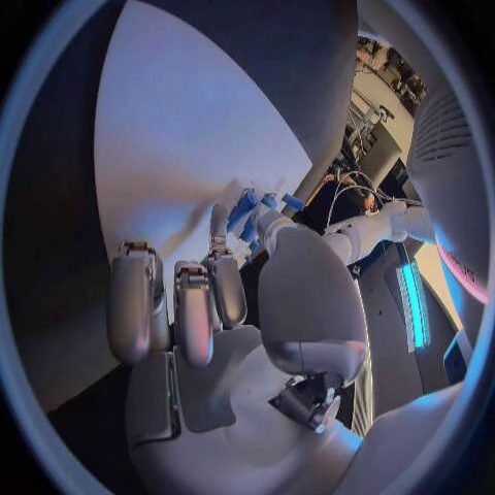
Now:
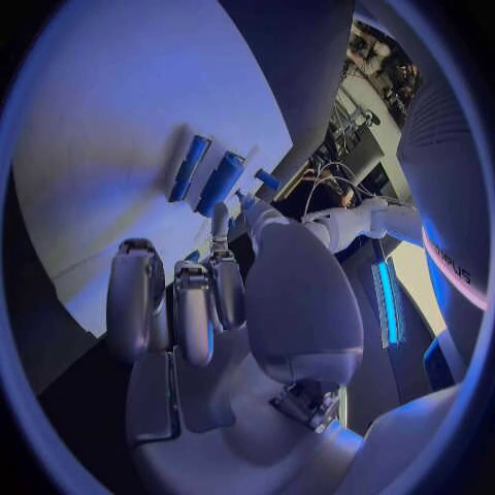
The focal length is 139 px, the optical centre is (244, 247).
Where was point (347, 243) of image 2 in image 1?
[369, 250]
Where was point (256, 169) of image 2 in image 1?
[283, 195]
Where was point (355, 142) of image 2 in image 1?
[371, 142]
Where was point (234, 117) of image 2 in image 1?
[266, 162]
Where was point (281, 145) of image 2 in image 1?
[302, 169]
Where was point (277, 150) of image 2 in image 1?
[299, 173]
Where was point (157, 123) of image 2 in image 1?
[215, 181]
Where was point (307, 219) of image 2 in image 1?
[330, 230]
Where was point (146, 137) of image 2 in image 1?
[207, 192]
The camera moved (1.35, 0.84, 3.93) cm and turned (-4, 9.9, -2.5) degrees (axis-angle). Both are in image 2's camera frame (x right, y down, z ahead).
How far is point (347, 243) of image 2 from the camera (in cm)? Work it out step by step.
In image 1: (369, 250)
Lens distortion: too large to triangulate
Estimated depth ≈ 35.7 cm
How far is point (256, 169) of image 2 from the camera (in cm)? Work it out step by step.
In image 1: (283, 195)
Lens distortion: too large to triangulate
Estimated depth ≈ 23.4 cm
